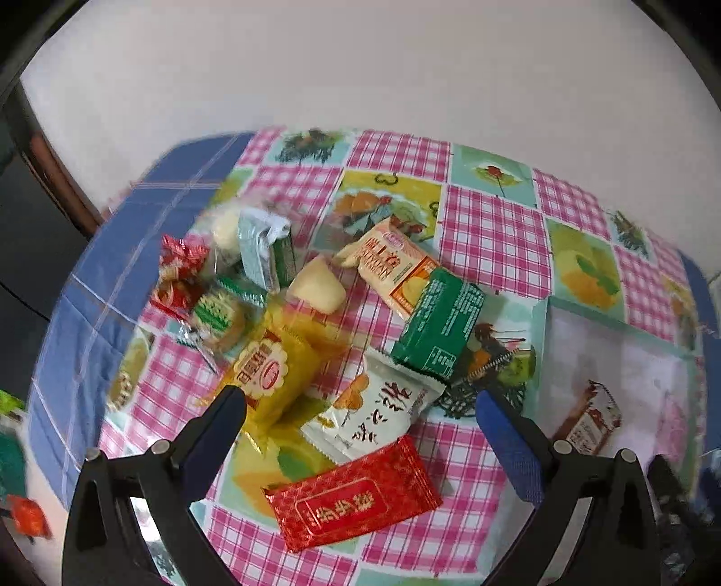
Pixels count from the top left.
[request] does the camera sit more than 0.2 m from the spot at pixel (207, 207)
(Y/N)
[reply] Y
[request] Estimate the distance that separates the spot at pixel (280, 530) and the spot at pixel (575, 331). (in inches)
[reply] 12.2 in
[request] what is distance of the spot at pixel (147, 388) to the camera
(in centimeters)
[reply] 20.8 cm
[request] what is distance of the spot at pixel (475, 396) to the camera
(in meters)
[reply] 0.197 m
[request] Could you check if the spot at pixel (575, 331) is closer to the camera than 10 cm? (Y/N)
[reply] N
